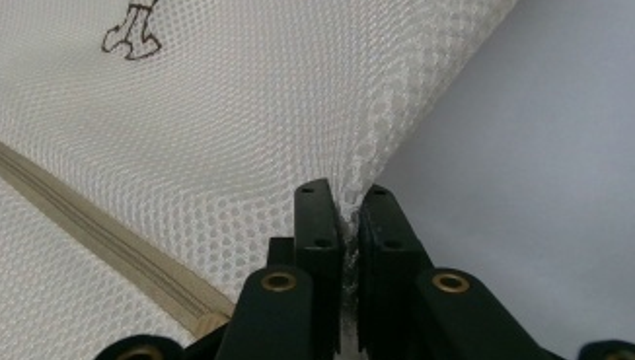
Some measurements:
distance camera the zipper near (57, 209)
Roughly is fine.
Answer: Roughly 166 mm
For this image, is the point at (552, 294) less than 82 mm away from the camera? (yes/no)
Answer: No
Please report the distance between the lens and the point at (398, 119). Roughly is fine.
Answer: Roughly 101 mm
How much distance separates the camera from the point at (232, 183)? Roughly is fine.
Answer: Roughly 151 mm
Distance of the point at (521, 180) from the lens? Roughly is fine.
Answer: Roughly 140 mm
At what distance from the camera does the point at (528, 76) appear? Roughly is fine.
Answer: Roughly 160 mm
